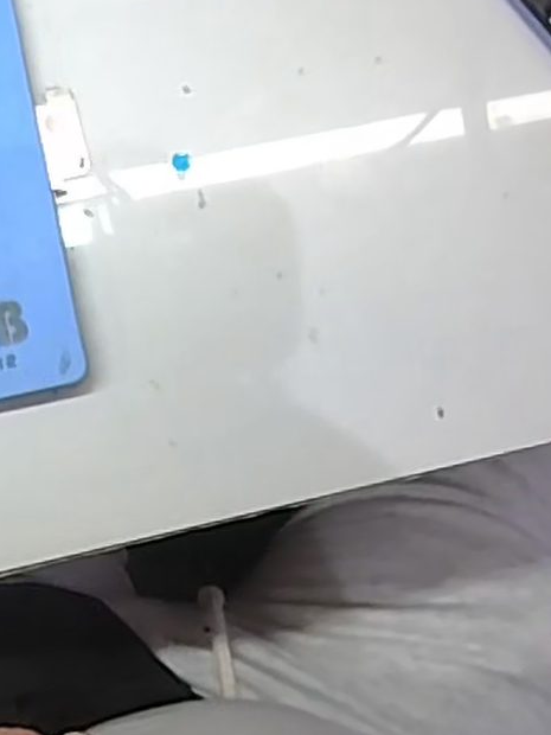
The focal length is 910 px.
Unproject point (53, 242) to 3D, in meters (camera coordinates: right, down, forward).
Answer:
(-0.071, -0.040, 0.287)

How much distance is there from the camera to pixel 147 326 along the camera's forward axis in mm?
303

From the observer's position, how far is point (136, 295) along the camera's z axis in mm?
303

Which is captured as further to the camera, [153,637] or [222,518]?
[153,637]

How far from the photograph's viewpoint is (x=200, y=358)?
1.004 feet

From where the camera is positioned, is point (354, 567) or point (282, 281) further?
point (354, 567)

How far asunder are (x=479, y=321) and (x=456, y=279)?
0.017 metres

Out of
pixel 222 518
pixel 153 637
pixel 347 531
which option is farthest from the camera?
pixel 347 531

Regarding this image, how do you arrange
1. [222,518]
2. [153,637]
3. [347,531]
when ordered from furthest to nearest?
[347,531] → [153,637] → [222,518]

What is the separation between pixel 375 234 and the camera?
1.035 feet

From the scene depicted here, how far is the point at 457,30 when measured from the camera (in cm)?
32.2

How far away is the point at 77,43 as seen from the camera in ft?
0.992

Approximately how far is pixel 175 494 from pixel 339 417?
6.0cm

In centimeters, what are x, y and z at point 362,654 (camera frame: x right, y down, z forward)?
(4.2, 14.2, 47.4)

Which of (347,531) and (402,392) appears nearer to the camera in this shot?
(402,392)

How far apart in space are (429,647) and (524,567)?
0.067 meters

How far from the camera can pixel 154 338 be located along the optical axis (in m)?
0.303

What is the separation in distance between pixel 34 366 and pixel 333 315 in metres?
0.101

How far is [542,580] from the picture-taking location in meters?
0.487

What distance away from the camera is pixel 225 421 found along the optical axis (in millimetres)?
304

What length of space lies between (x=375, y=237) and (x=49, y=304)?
0.371 ft

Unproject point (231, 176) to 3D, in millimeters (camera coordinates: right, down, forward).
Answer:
(-15, -65, 308)

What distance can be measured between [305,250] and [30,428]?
10.9 cm
